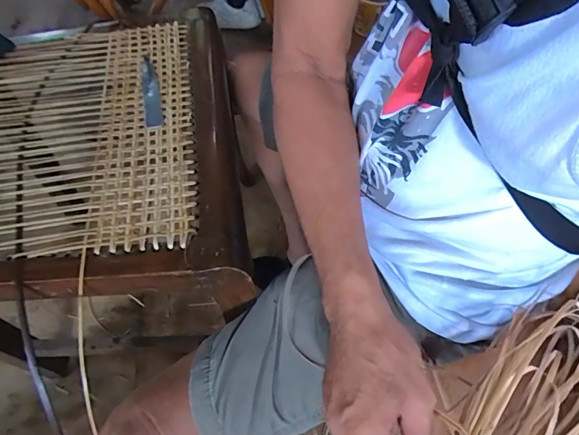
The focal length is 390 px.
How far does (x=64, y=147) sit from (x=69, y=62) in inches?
6.36

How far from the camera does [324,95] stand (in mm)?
348

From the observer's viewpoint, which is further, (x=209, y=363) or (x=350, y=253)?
(x=209, y=363)

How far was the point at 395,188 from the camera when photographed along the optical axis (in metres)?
0.341

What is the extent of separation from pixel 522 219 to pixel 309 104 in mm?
195

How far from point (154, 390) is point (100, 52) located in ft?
1.540

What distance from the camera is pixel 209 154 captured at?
48.1 centimetres

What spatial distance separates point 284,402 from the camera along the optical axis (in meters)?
0.388

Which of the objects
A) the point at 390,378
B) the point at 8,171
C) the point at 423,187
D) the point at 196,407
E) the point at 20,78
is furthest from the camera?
the point at 20,78

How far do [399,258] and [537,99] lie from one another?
20.5 cm

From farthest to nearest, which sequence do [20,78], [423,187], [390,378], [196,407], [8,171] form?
[20,78], [8,171], [196,407], [423,187], [390,378]

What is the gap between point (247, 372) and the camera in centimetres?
39.9

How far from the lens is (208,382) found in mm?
401

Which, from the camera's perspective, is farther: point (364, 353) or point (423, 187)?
point (423, 187)

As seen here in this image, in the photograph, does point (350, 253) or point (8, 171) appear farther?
point (8, 171)

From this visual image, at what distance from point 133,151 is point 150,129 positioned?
0.041 metres

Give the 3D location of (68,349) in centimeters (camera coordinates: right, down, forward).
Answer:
(-37.4, 22.4, 65.8)

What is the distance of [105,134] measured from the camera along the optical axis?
0.485 meters

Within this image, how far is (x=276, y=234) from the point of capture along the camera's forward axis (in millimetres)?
891

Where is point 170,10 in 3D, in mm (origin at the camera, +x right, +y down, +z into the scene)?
(-410, -710, 1347)

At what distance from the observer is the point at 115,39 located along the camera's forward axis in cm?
59.3

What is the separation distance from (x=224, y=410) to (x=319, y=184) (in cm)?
24.6

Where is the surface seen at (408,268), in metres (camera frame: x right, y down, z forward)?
(0.111, 0.047, 0.357)
